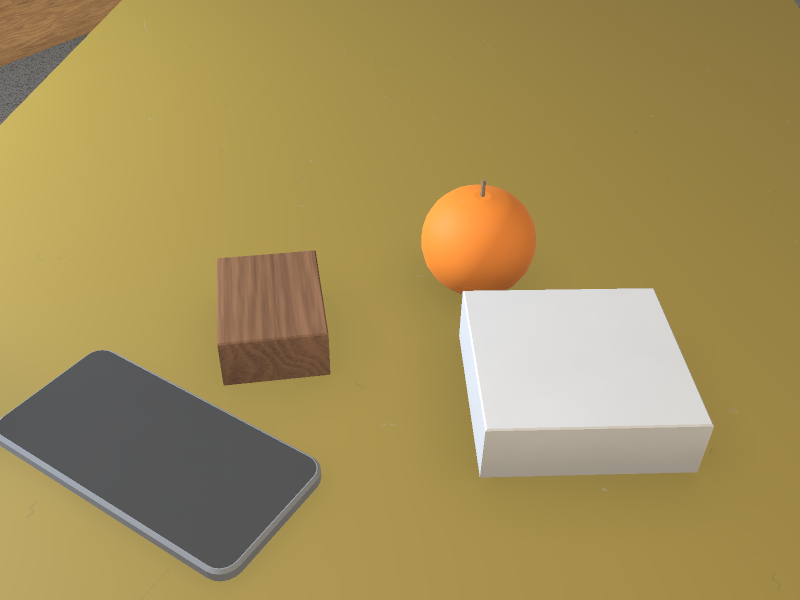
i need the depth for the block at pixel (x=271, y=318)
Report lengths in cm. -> Approximately 45.2cm.
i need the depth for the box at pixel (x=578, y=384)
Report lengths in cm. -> Approximately 41.2cm.
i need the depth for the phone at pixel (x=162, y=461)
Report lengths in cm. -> Approximately 40.4cm.
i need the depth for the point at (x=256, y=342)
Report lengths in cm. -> Approximately 43.9cm.
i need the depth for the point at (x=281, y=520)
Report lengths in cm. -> Approximately 38.2cm.
